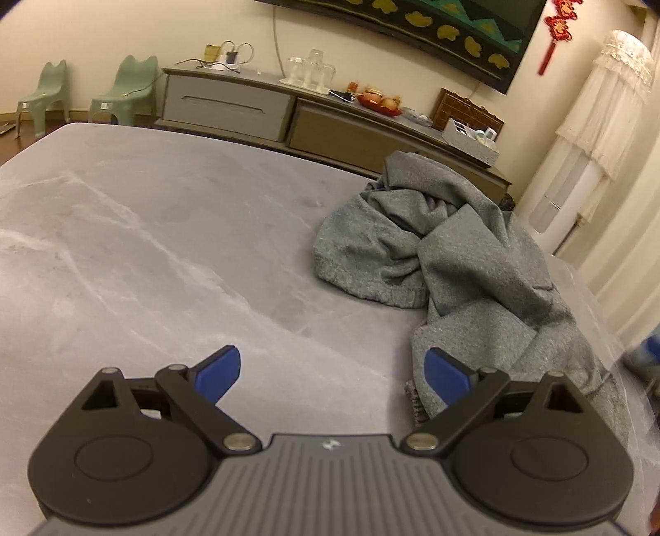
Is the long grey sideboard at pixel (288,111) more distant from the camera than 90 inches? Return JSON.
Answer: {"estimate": false}
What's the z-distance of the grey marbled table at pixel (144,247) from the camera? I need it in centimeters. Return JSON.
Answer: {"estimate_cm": 23.5}
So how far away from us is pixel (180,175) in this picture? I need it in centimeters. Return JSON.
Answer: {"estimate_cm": 33.9}
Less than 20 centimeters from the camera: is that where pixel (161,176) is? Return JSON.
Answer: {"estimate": false}
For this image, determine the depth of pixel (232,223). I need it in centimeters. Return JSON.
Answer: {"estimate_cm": 30.2}
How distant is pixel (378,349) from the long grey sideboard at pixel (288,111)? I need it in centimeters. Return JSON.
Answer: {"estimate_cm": 124.5}
